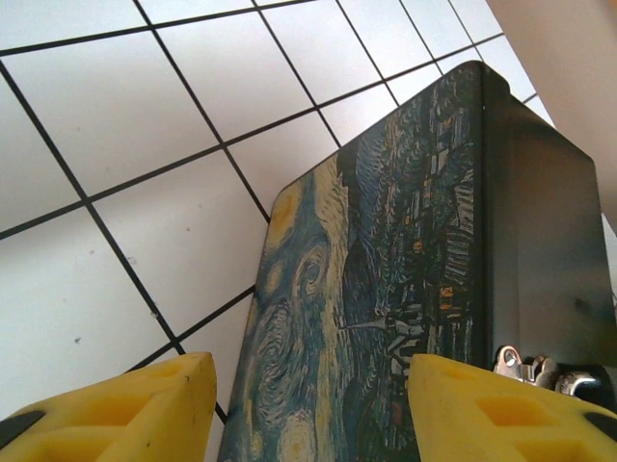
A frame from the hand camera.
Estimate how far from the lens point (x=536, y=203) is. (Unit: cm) Looks like 13.9 cm.
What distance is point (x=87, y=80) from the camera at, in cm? 24.3 cm or so.
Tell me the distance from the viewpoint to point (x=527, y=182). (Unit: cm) Depth: 14.0 cm.
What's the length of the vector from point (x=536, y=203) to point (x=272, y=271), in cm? Estimated: 15.4 cm.
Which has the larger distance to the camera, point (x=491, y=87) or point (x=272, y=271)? It's point (x=272, y=271).
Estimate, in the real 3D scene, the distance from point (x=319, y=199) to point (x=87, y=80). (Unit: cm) About 17.1 cm.
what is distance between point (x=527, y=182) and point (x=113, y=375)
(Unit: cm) Straight line: 22.6 cm.
